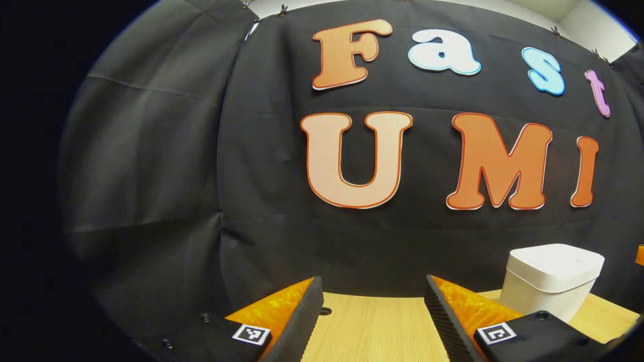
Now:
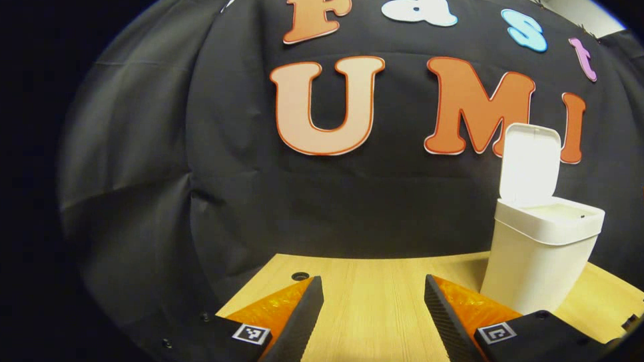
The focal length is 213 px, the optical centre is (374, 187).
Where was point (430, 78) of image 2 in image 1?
[454, 135]
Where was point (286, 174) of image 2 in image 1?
[315, 221]
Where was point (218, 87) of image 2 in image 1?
[248, 128]
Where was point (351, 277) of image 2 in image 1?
[371, 312]
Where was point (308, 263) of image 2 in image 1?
[330, 298]
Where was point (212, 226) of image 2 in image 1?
[240, 262]
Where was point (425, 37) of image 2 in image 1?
[450, 88]
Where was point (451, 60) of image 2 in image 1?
[474, 115]
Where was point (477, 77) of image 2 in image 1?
[498, 132]
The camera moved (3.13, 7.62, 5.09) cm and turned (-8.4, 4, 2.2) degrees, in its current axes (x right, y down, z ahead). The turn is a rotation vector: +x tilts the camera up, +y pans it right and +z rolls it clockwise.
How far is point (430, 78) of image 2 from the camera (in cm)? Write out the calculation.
In image 1: (454, 135)
Lens distortion: too large to triangulate
Depth by eye ≈ 49.7 cm
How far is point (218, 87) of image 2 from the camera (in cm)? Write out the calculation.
In image 1: (248, 128)
Lens distortion: too large to triangulate
Depth by eye ≈ 45.6 cm
